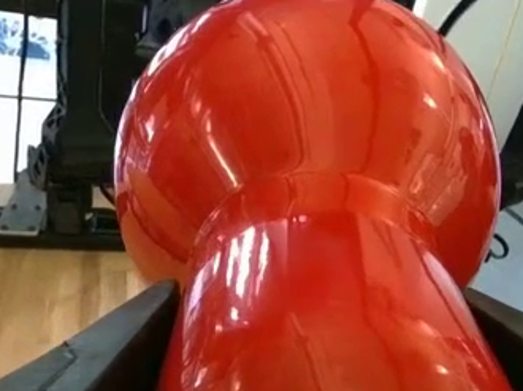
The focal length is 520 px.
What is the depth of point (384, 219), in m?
0.090
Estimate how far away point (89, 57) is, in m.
0.551
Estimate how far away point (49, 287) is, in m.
0.587
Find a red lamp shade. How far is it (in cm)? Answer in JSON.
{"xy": [306, 160], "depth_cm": 10.0}
